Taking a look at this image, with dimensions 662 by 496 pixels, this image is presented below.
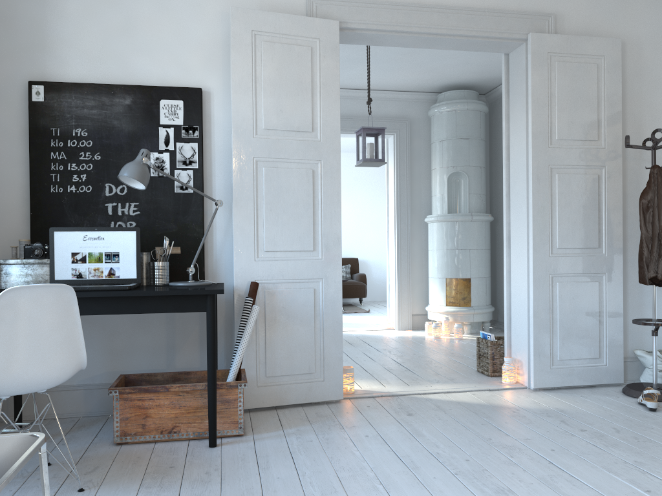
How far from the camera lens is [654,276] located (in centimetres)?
351

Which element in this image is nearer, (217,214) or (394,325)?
(217,214)

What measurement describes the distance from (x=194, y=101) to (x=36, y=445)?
2398 mm

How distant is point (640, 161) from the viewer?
3.99 meters

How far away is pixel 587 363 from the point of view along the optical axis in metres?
3.84

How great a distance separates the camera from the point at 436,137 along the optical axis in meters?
6.54

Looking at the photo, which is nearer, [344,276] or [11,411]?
[11,411]

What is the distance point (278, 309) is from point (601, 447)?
183 cm

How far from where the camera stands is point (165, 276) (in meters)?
3.11

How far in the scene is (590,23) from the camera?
12.8 ft

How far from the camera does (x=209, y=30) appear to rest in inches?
135

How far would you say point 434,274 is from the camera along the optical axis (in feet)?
21.3

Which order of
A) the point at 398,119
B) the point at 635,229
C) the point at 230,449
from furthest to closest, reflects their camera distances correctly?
the point at 398,119
the point at 635,229
the point at 230,449

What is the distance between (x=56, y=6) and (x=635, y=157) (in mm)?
3819

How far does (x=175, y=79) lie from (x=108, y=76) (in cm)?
38

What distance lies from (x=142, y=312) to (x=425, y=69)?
4337 mm

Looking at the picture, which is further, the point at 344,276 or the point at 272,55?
the point at 344,276

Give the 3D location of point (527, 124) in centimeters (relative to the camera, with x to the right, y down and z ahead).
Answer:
(131, -90, 383)

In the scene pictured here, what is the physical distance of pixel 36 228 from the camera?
322 cm

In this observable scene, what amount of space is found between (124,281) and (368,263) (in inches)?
317

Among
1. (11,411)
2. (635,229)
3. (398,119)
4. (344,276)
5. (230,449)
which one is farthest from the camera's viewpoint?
(344,276)

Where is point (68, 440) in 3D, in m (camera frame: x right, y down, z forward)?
(-1.31, 0.91, 2.87)

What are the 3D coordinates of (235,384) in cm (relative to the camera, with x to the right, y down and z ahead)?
(-48, 63, 287)
